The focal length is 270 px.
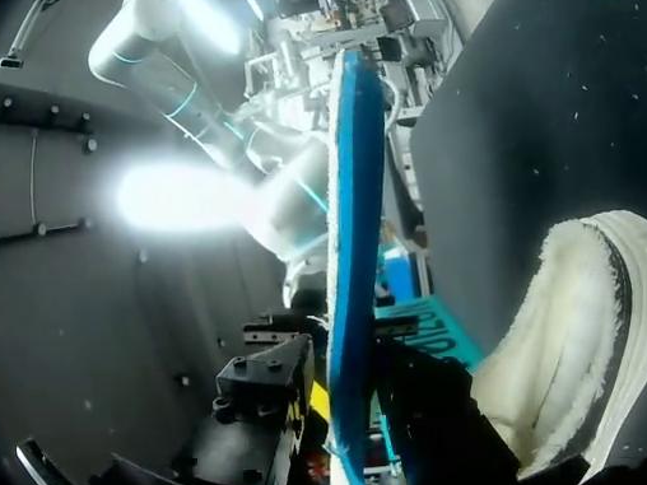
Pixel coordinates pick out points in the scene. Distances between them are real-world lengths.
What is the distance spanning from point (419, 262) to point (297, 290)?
45.64 inches

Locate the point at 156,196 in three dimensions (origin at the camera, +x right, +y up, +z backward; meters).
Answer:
(-1.724, 0.464, -2.347)

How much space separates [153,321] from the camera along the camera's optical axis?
2.402 meters

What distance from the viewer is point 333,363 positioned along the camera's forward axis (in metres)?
0.070

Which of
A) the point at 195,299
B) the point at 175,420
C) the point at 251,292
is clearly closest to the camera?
the point at 175,420

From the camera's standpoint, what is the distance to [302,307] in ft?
0.697

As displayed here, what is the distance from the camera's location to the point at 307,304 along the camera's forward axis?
0.700 ft

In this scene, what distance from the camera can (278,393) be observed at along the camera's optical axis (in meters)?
0.070

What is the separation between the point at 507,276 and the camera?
0.738 ft

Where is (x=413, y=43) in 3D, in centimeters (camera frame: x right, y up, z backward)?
(65.2, 152.1, -155.4)

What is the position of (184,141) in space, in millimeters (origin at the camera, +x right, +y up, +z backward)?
(-1967, 1390, -3211)

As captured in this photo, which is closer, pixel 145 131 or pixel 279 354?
pixel 279 354

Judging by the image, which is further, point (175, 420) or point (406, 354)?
point (175, 420)

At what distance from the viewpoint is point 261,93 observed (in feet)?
4.095

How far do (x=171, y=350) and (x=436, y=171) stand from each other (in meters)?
3.182

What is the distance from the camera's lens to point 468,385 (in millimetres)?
68

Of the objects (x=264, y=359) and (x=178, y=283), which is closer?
(x=264, y=359)

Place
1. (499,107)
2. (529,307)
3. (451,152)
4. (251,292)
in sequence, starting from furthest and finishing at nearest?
(251,292) > (451,152) > (499,107) > (529,307)

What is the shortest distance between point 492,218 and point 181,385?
3409mm

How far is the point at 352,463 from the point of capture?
0.075 meters

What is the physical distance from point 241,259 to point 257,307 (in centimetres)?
94.9

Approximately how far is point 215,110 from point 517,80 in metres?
0.588

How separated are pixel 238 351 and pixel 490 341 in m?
4.170
